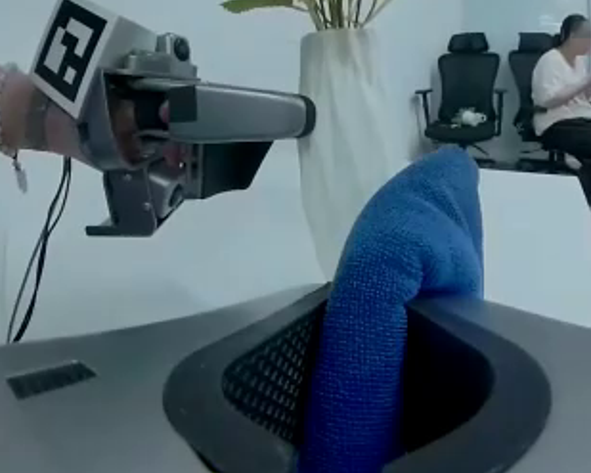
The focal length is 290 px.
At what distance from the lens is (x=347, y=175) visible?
16.4 centimetres

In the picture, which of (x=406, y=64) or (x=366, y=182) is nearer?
(x=366, y=182)

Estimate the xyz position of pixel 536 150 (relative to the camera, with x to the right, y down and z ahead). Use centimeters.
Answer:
(201.0, -60.6, 182.9)

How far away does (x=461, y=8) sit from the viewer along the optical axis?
1678mm

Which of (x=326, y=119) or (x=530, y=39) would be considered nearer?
(x=326, y=119)

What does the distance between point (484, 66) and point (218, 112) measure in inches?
98.47

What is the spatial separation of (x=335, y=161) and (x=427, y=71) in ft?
8.13

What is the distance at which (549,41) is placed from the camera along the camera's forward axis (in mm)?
1281

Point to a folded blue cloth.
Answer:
[389, 336]

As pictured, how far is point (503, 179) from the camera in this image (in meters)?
0.37

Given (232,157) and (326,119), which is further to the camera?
(232,157)

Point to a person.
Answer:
(578,106)

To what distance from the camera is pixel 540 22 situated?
4.405ft

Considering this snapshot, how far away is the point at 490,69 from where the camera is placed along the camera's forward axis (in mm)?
1674

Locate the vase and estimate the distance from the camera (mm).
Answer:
[349,138], 154 mm

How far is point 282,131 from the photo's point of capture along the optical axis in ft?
0.49

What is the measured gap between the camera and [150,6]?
64.0cm

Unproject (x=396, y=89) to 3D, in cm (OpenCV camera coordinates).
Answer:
(65.7, -96.7, 167.5)

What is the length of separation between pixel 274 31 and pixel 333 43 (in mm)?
1040

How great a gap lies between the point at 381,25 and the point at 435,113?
3.442ft
